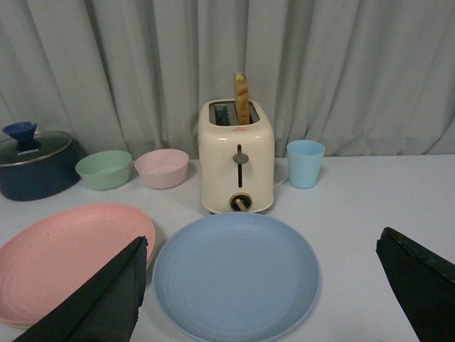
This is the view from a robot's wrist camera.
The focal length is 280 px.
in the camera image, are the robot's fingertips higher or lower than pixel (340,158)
In the camera image, the robot's fingertips appear lower than pixel (340,158).

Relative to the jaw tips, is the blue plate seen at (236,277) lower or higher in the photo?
The blue plate seen at (236,277) is lower in the photo.

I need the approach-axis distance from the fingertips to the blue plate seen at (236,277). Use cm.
Around 19.8 cm to go.

